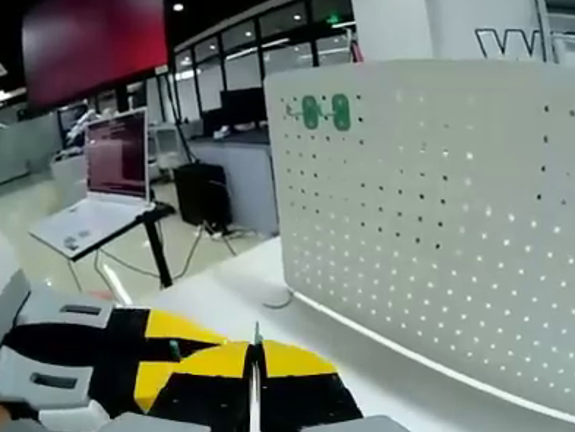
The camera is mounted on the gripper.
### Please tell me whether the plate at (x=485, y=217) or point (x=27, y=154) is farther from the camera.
Probably point (x=27, y=154).

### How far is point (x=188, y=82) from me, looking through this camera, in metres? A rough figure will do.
The depth is 5.24 m.

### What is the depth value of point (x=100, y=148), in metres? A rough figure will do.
About 0.76 m.

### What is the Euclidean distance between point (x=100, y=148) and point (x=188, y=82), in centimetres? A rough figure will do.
approx 522 cm

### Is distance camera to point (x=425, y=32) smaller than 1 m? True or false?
false

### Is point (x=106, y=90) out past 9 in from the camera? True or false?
true

